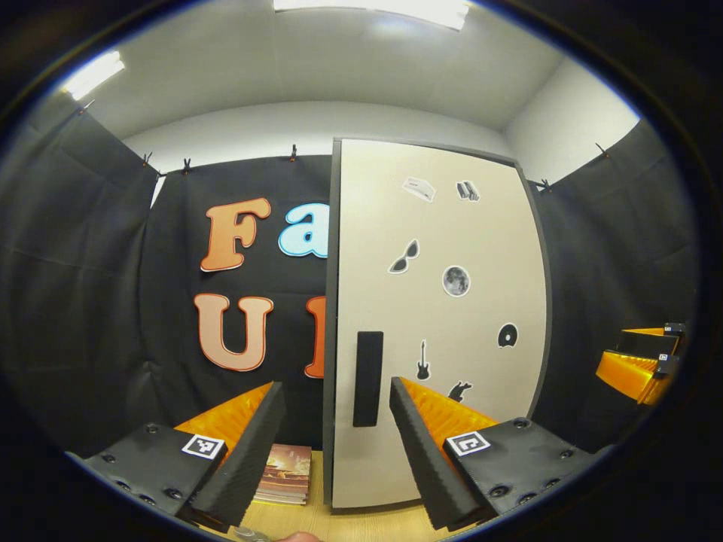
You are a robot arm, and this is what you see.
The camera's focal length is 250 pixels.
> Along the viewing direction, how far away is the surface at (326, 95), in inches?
Approx. 61 in
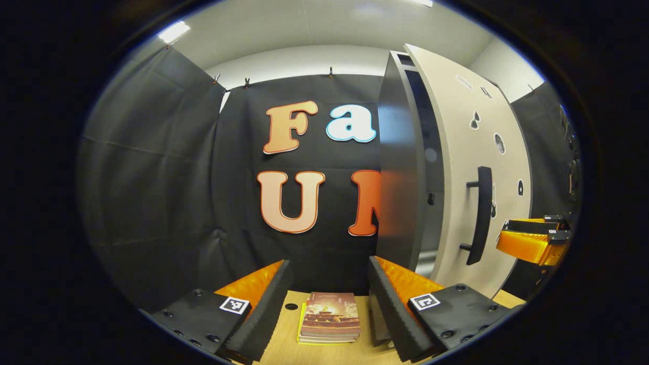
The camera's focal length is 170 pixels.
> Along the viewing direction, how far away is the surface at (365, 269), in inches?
Approx. 24 in
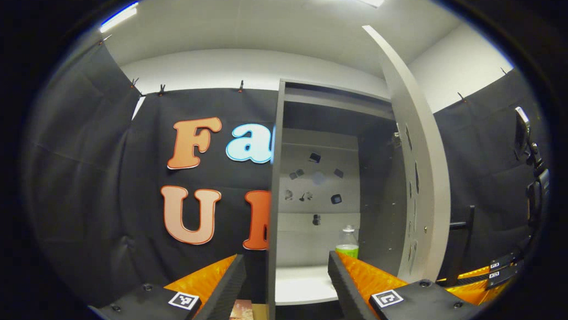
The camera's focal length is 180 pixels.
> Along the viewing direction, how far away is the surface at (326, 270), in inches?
Approx. 20 in
